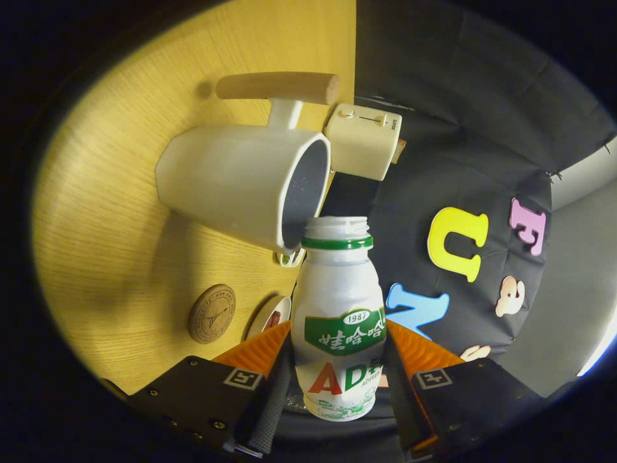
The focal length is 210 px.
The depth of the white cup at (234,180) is 9 centimeters.
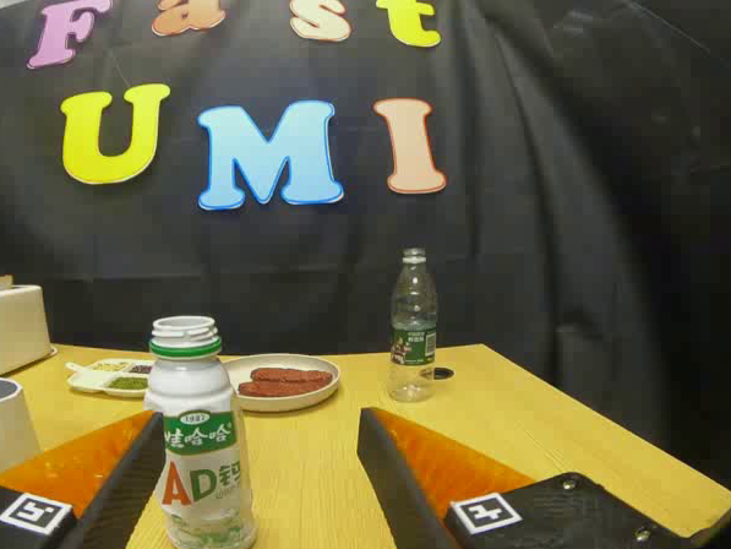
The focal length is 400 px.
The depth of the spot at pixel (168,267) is 81 centimeters.
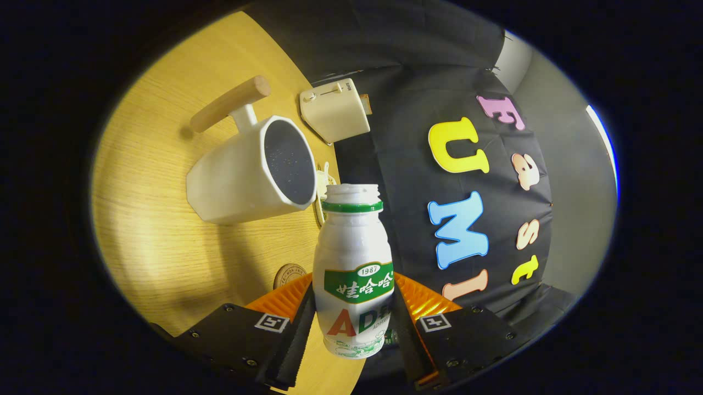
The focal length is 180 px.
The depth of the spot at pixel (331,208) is 10 centimeters.
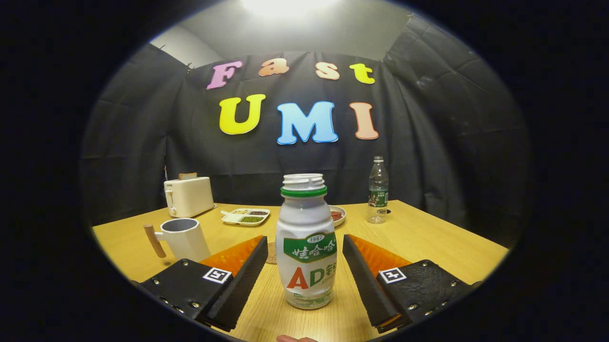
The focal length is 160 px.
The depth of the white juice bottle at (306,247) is 11 centimeters.
